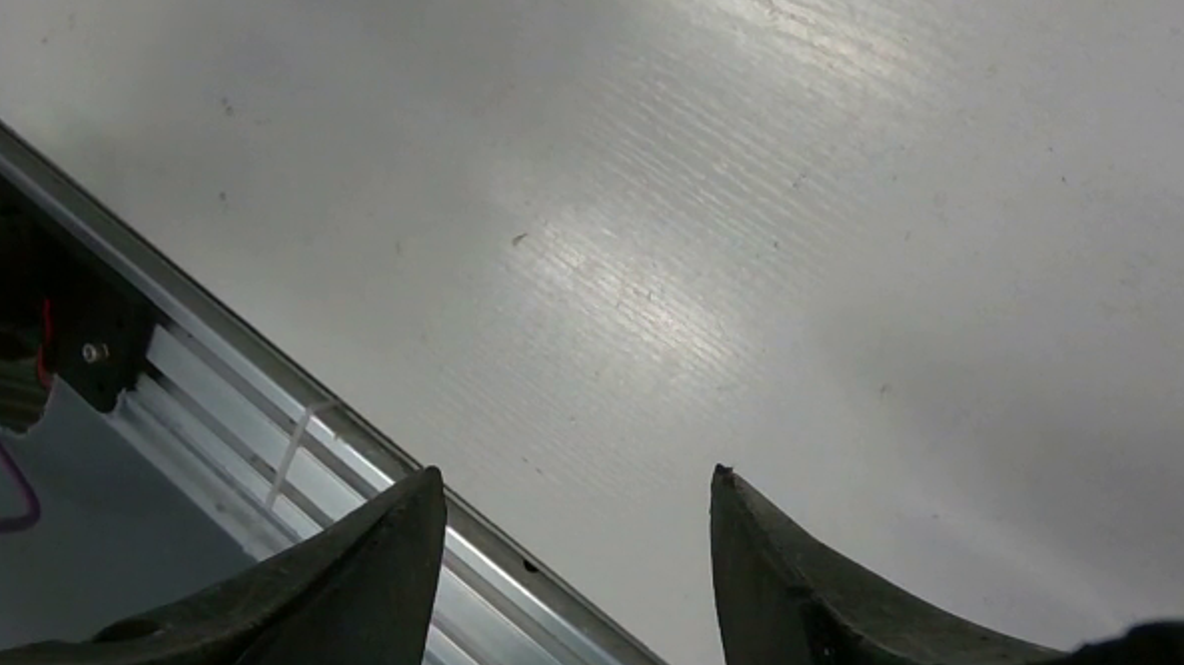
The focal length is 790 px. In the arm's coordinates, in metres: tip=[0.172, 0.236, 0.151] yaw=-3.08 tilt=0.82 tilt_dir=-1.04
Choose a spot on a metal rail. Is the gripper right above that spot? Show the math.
Metal rail: pixel (526, 614)
Going straight down, the gripper lands at: (765, 384)
Gap right in the image ≈ -0.098 m
Gap up in the image ≈ -0.105 m
Image right, in the arm's axes = (cos(yaw), sin(yaw)) = (cos(-3.08), sin(-3.08)) = (-0.998, -0.062)
Image up, in the arm's axes = (-sin(yaw), cos(yaw)) = (0.062, -0.998)
Move = gap right × image right + gap up × image up = -0.098 × (-0.998, -0.062) + (-0.105) × (0.062, -0.998) = (0.091, 0.111) m
Goal = tip + move = (0.172, 0.236) + (0.091, 0.111) = (0.263, 0.347) m
Length of the move = √(0.091² + 0.111²) = 0.144 m
Lined up (within 0.02 m)? 0.144 ≥ 0.02, so no
